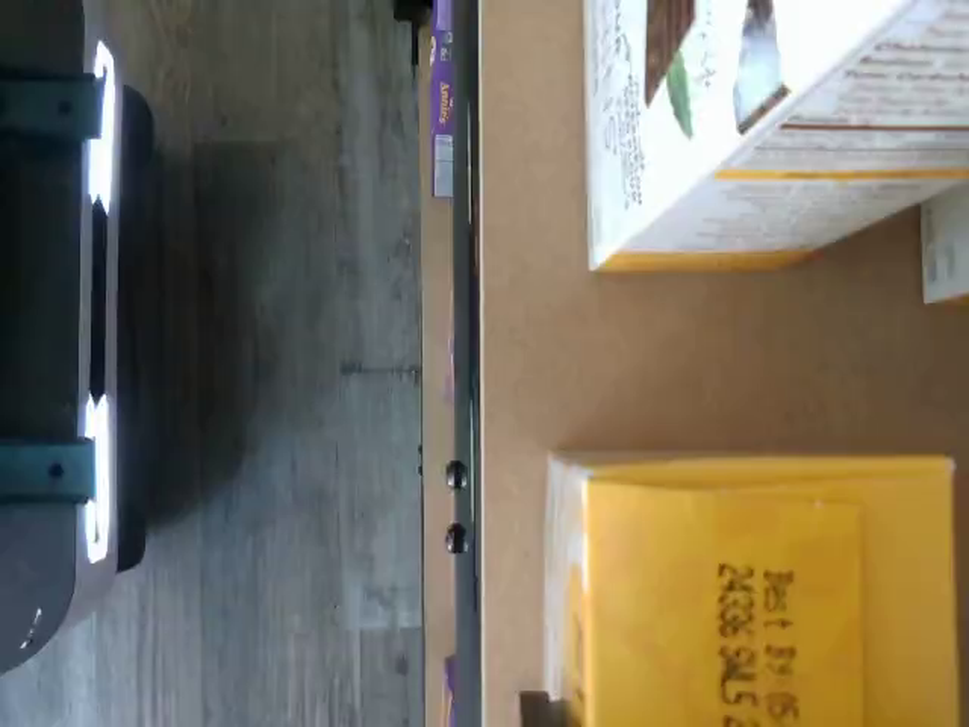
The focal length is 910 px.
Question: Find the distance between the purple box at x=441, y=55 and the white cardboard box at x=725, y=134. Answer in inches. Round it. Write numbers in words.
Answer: twenty-four inches

